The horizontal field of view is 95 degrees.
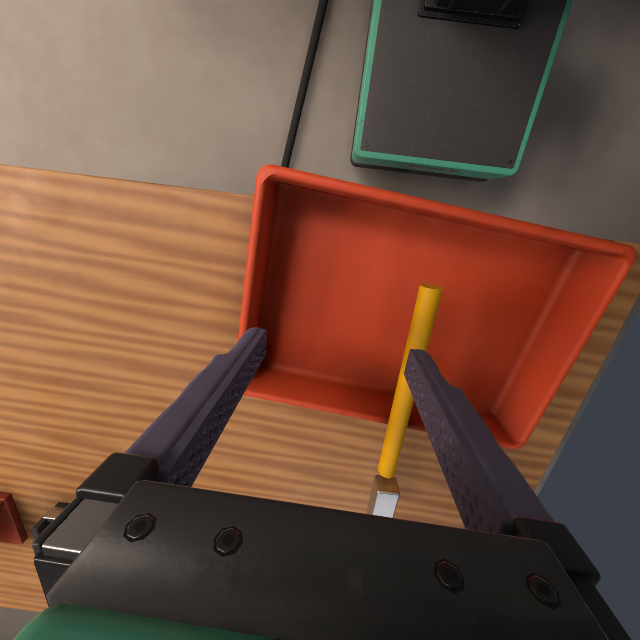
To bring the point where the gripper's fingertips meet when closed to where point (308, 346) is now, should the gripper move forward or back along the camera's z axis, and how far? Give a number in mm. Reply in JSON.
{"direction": "forward", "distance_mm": 108}

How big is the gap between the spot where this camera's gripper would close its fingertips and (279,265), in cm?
11.3

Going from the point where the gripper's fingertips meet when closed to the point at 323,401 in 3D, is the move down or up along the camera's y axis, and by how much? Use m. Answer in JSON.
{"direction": "down", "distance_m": 0.053}

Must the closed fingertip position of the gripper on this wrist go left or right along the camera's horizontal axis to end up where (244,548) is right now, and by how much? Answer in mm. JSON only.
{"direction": "left", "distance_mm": 22}

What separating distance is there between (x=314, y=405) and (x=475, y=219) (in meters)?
0.184

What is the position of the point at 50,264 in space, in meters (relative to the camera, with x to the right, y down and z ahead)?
(-0.247, -0.051, 0.265)

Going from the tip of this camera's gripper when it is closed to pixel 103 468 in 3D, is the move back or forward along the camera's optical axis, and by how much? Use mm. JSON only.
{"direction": "back", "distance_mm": 100}

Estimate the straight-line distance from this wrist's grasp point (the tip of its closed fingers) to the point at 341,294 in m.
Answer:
0.098

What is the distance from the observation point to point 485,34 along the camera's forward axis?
60.4 centimetres

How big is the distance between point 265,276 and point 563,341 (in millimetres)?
247

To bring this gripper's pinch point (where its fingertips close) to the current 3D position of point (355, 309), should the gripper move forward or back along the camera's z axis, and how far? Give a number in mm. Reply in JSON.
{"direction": "forward", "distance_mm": 93}

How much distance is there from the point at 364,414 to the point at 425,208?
0.168 m

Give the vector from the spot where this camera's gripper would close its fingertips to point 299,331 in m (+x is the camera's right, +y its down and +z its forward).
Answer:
(-0.028, -0.008, 0.103)

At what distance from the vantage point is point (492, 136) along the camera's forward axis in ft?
2.189

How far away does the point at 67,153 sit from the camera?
3.091ft

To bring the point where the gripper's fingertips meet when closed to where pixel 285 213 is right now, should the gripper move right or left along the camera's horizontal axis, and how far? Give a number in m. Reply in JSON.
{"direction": "left", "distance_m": 0.037}

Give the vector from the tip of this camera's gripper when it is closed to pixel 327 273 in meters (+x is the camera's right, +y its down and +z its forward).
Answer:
(-0.003, -0.058, 0.082)

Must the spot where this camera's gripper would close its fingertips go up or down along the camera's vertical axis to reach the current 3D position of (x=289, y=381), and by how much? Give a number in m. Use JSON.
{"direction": "down", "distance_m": 0.039}

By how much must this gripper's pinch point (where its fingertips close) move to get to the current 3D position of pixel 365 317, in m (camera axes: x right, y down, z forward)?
(0.032, -0.021, 0.095)

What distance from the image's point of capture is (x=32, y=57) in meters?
0.855
